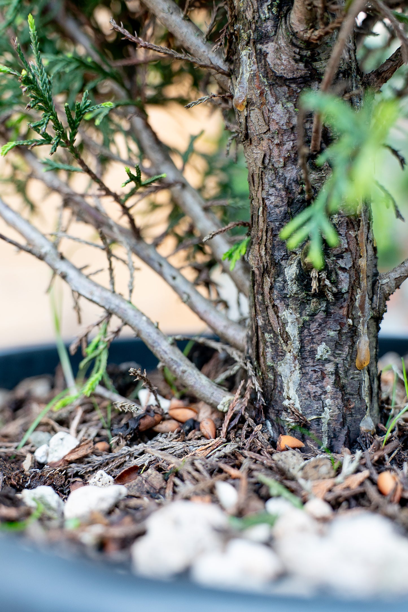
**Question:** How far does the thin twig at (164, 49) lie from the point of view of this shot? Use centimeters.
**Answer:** That's 19.4 cm.

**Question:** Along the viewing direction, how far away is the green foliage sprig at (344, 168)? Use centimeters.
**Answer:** 14.1 cm, roughly.

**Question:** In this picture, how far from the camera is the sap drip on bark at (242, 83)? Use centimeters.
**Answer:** 18.4 cm or so.

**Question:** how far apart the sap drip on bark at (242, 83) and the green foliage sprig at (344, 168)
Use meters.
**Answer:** Close to 0.060 m.

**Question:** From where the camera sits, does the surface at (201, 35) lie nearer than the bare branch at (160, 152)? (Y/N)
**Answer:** Y.

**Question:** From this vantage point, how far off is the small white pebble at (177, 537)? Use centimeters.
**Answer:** Roughly 13.8 cm from the viewpoint.

